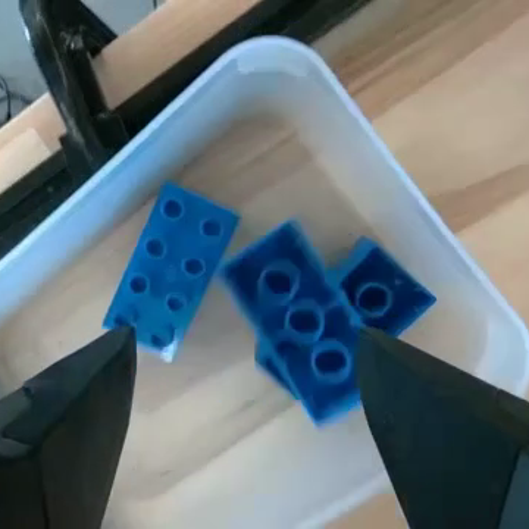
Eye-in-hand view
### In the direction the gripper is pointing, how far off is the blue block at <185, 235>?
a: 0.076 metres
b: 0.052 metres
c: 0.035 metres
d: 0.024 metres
a: 0.076 metres

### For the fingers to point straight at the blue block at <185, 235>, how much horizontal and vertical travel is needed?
0.020 metres left; 0.006 metres up

